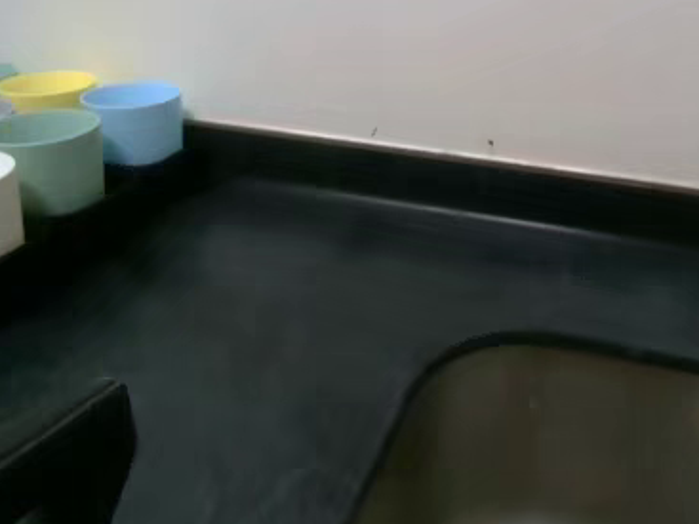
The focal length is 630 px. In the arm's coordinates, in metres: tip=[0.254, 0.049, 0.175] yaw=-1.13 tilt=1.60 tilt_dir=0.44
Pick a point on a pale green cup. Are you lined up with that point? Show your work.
Pale green cup: at (59, 141)
Spot straight below the gripper: below the picture
Error right in the picture ≈ -0.259 m
Error up in the picture ≈ 0.317 m
Picture right, in the arm's axes = (cos(yaw), sin(yaw)) = (cos(-1.13), sin(-1.13)) = (0.427, -0.904)
Picture up, in the arm's axes = (-sin(yaw), cos(yaw)) = (0.904, 0.427)
Move = error right · picture right + error up · picture up = -0.259 · (0.427, -0.904) + 0.317 · (0.904, 0.427) = (0.176, 0.369) m
Goal = tip + move = (0.254, 0.049) + (0.176, 0.369) = (0.430, 0.418) m
Distance to move = √(0.176² + 0.369²) = 0.409 m
Lined up (within 0.02 m)? 0.409 ≥ 0.02, so no
